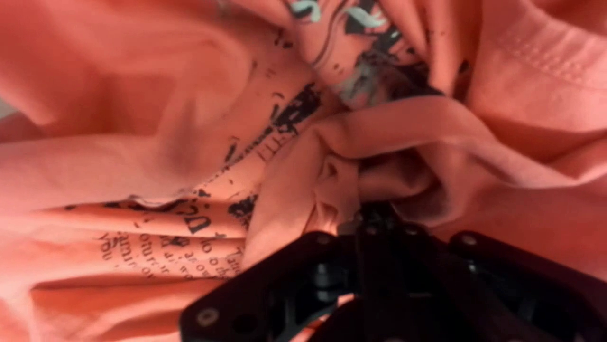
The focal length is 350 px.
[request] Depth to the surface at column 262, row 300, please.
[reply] Approximately 9.3 cm.
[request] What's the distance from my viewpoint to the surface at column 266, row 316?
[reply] Approximately 9.0 cm.
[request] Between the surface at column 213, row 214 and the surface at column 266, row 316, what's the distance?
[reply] Approximately 8.8 cm.
